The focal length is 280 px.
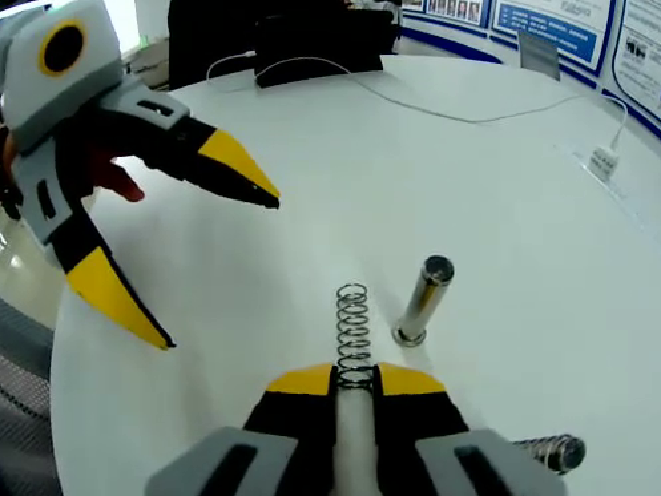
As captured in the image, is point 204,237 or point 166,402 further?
point 204,237

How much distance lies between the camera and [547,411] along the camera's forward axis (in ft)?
0.309

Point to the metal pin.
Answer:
(420, 301)

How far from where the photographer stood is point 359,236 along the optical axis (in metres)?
0.179

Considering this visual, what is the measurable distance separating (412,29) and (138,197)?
4141mm

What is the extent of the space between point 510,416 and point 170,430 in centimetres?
16.8

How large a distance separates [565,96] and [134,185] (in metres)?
0.895

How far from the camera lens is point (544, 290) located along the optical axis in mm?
141

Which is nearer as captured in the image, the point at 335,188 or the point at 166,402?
the point at 166,402

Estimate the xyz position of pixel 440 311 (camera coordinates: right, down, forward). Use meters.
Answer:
(0.059, 0.035, 0.141)

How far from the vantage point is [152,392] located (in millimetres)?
114

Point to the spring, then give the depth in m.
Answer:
[351,330], 0.138 m

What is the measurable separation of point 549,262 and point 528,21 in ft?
8.484

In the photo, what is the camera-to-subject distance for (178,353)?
0.131 m

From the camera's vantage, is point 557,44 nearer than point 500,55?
Yes

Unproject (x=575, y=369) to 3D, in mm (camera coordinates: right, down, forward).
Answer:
(139, 74, 104)

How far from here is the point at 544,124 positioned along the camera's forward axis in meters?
0.310

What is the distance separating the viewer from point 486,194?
20.1cm

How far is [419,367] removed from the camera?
0.401 feet
